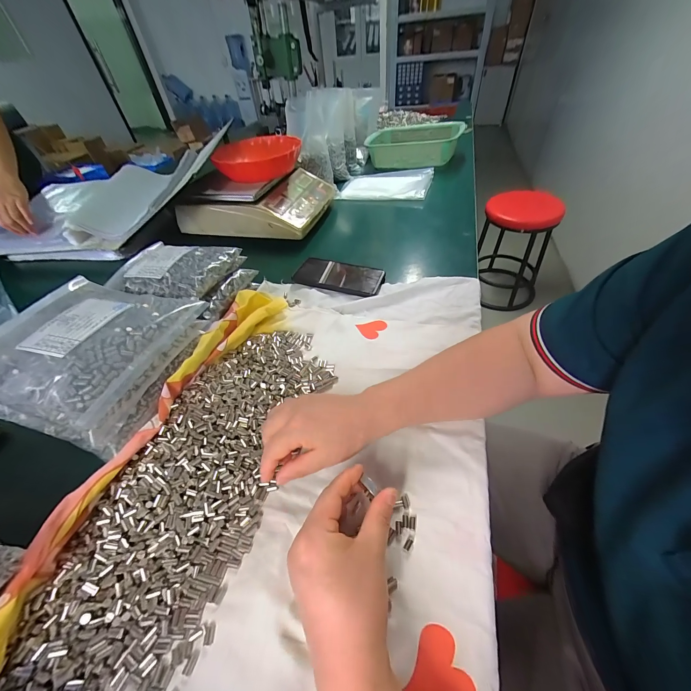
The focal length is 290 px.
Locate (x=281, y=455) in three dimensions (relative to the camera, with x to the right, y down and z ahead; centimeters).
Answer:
(-5.9, 10.1, 27.1)

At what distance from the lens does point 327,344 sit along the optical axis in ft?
1.45

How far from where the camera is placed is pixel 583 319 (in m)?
0.27

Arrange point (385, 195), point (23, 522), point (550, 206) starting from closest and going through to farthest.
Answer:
point (23, 522)
point (385, 195)
point (550, 206)

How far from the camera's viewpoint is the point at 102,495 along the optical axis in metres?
0.29

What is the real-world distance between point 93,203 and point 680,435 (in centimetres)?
112.9

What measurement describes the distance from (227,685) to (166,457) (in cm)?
19.1

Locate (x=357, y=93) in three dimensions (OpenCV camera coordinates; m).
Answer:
(0.039, -0.794, 0.923)

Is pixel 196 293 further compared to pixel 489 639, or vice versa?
pixel 196 293

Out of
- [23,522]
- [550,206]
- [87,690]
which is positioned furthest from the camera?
[550,206]

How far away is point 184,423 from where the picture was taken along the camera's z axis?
34.1 cm

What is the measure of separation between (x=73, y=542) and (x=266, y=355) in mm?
261

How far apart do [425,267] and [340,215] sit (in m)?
0.36

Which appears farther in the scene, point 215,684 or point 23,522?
point 23,522

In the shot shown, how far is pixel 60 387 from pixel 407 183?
852 mm

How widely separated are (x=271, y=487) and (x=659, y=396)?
0.33 metres

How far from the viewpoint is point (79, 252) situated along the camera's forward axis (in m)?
0.67

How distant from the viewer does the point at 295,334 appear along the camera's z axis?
0.45 metres

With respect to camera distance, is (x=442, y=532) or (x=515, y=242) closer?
(x=442, y=532)

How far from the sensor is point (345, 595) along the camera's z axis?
184 millimetres

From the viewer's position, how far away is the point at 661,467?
19.5cm

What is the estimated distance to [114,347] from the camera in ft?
1.04

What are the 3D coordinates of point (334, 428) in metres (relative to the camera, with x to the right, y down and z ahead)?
(-0.011, 0.077, 0.271)
